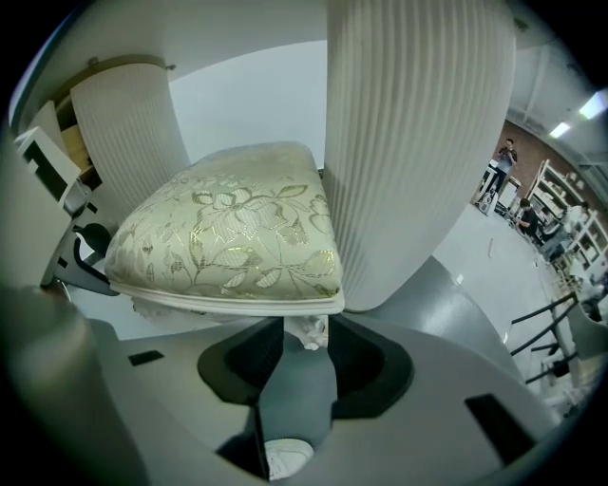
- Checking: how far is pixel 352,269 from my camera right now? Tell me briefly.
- Pixel 352,269 sits about 26.9 centimeters away.
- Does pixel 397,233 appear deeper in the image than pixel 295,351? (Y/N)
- N
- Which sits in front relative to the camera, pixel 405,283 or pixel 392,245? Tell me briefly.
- pixel 392,245
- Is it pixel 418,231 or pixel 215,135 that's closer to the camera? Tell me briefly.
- Should be pixel 418,231.
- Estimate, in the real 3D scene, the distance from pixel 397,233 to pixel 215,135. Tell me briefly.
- I'd say 48.7 centimeters.
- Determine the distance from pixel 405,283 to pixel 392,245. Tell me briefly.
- Looks like 42.0 centimeters.
